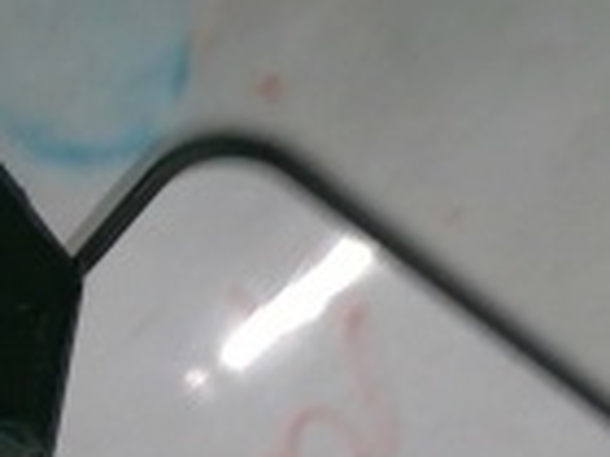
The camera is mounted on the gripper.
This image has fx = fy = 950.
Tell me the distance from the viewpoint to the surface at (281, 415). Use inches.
Around 8.3 inches.
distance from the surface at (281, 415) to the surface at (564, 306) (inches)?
Straight line: 2.6 inches.
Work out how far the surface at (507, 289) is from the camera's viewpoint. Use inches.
It's 7.4 inches away.
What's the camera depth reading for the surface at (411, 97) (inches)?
6.7 inches from the camera.
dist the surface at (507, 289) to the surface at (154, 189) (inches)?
I get 2.8 inches.
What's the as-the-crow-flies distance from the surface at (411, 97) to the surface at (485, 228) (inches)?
About 1.2 inches.
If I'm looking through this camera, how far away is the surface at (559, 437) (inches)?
8.1 inches or so.
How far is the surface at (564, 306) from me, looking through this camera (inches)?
It's about 7.5 inches away.
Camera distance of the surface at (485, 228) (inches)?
I'd estimate 7.2 inches.
